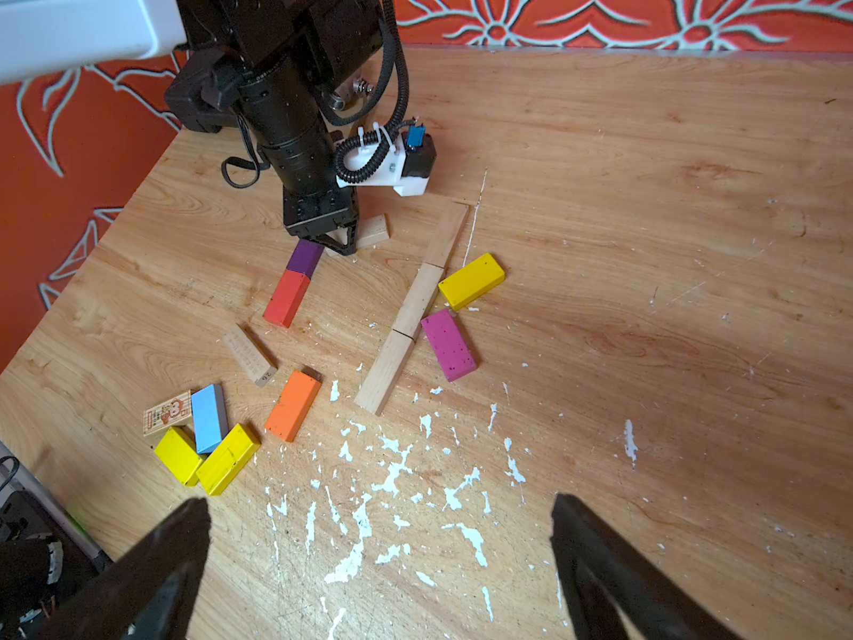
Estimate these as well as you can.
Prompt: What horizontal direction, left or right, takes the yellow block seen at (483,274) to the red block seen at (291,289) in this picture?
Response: left

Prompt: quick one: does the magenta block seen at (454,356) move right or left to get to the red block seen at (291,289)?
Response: left

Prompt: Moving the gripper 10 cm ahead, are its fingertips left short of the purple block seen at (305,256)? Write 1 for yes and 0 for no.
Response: 1

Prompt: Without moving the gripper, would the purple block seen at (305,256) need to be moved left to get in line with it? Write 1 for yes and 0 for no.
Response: 0

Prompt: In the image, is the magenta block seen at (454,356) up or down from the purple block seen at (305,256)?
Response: down

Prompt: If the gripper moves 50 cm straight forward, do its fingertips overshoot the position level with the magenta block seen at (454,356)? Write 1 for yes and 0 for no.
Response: 1

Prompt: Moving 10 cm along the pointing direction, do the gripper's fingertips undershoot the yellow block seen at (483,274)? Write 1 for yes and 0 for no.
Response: 1

